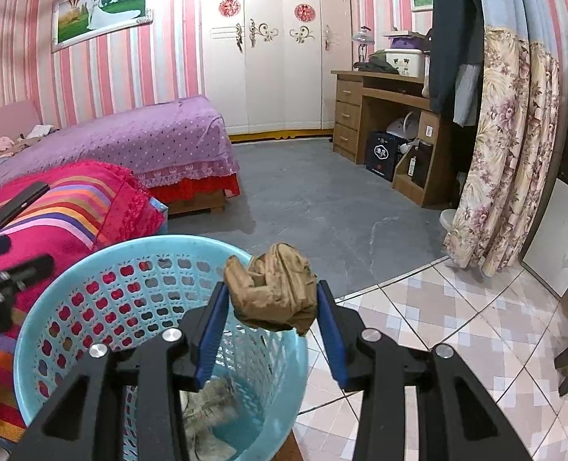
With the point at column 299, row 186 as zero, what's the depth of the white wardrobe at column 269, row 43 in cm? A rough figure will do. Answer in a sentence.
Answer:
The white wardrobe at column 269, row 43 is farther by 40 centimetres.
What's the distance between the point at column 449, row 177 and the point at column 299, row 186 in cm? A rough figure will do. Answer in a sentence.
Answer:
It's about 95 centimetres.
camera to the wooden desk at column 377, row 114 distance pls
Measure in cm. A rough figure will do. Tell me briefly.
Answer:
Looks like 171 centimetres.
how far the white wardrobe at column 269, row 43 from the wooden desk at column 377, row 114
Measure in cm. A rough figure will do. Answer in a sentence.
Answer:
That's roughly 125 centimetres.
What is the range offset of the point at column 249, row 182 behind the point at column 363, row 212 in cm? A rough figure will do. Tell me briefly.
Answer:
31 centimetres farther.
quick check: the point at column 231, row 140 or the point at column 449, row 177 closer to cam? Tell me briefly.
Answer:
Closer: the point at column 449, row 177
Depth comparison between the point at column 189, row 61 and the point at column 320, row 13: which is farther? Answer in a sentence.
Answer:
That's the point at column 189, row 61.
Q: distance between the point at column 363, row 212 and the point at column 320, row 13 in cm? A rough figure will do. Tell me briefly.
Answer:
Close to 219 centimetres.
